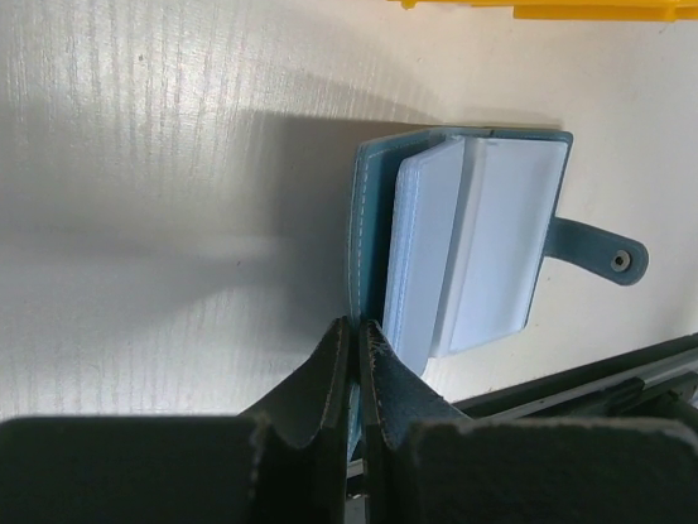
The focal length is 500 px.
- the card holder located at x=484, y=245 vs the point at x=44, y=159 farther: card holder located at x=484, y=245
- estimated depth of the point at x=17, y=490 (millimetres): 31
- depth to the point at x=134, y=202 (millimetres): 130
